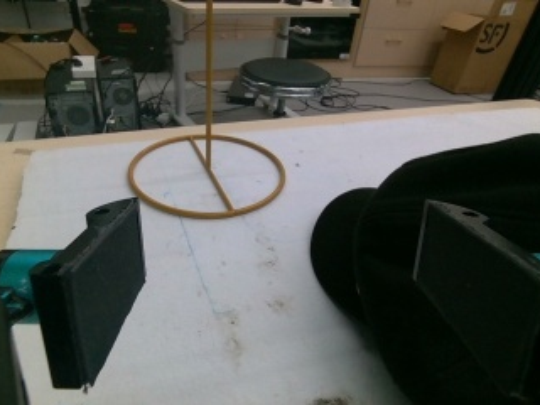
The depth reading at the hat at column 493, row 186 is 0.212m.
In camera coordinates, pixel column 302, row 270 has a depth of 0.275m.
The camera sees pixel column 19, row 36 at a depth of 2.061m.
